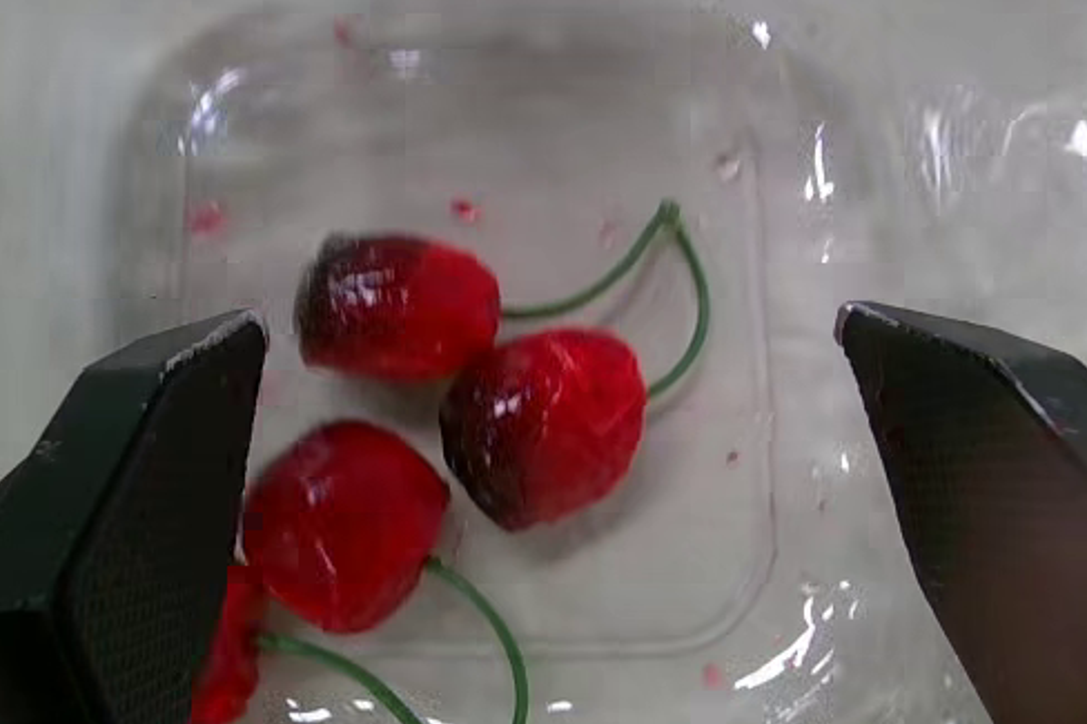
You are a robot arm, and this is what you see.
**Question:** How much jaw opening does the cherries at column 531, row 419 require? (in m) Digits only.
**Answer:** 0.033

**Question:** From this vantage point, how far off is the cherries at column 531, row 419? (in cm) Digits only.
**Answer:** 13.0

